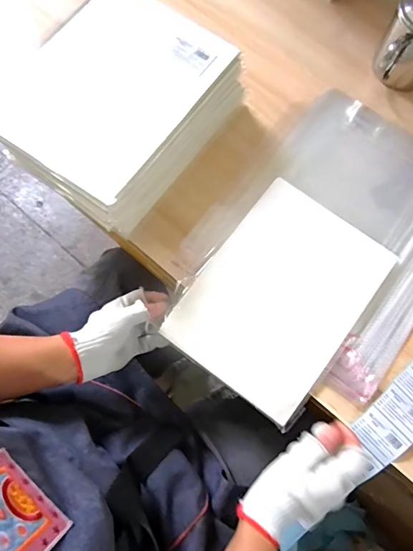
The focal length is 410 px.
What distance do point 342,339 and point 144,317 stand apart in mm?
243

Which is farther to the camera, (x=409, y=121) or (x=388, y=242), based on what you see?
(x=409, y=121)

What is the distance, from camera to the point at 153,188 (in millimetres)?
541

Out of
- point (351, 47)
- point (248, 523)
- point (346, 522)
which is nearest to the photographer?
point (248, 523)

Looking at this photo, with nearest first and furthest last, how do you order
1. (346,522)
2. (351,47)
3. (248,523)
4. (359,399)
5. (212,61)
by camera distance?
1. (248,523)
2. (359,399)
3. (212,61)
4. (351,47)
5. (346,522)

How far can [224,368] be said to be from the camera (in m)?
0.49

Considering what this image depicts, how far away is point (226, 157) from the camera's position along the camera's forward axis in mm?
582

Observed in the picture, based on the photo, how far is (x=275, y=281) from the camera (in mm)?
526

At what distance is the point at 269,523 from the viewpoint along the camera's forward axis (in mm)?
386

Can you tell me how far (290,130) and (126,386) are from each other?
430 mm

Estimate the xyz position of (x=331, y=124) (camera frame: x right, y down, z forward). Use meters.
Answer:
(0.177, -0.209, 0.620)

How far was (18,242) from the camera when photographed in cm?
144.7

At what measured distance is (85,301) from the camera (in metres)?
0.58

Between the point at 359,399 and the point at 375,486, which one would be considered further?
the point at 375,486

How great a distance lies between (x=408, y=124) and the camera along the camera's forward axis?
0.64 m

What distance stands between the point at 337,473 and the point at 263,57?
59.1 cm

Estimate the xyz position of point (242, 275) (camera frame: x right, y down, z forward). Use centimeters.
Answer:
(4.5, 0.2, 52.5)

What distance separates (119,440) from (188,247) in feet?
0.84

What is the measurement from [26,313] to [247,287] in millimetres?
302

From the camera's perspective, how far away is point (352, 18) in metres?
0.71

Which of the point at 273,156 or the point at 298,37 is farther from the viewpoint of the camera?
the point at 298,37

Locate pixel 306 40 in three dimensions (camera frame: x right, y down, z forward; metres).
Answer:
(0.152, -0.352, 0.683)

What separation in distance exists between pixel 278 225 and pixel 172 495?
353 millimetres
